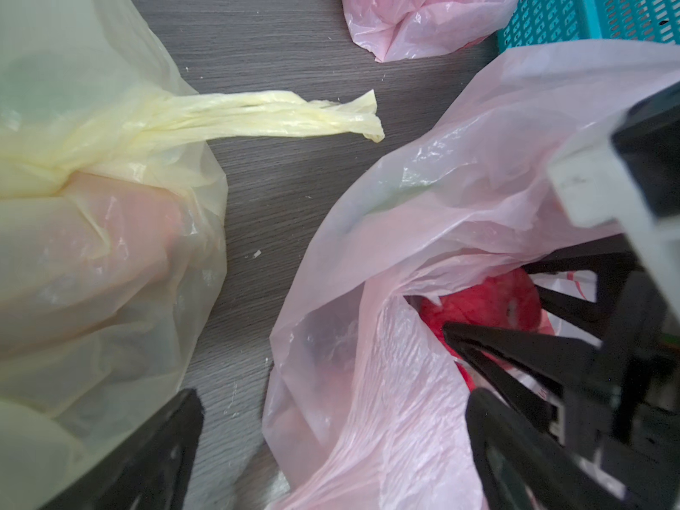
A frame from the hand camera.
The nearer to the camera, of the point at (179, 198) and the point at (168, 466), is the point at (168, 466).
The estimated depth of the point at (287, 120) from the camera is 5.4 inches.
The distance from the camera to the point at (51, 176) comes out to 4.0 inches.
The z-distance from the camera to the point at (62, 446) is 3.8 inches.
